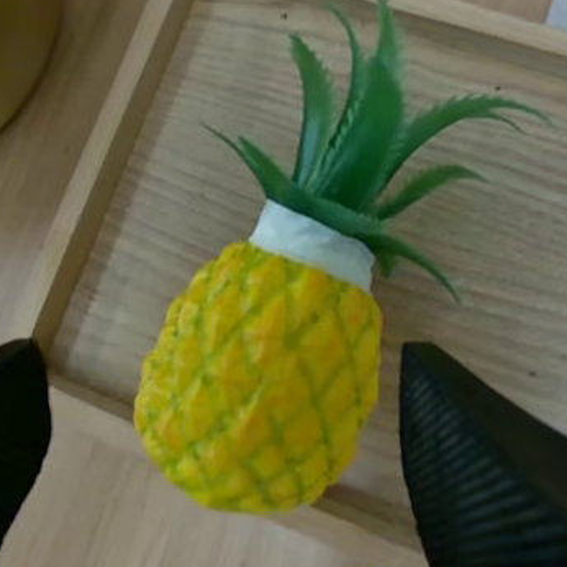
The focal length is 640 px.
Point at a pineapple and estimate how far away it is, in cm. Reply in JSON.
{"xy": [259, 379], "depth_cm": 14.0}
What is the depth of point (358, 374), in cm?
15.0
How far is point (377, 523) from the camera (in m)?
0.180
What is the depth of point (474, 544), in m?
0.080
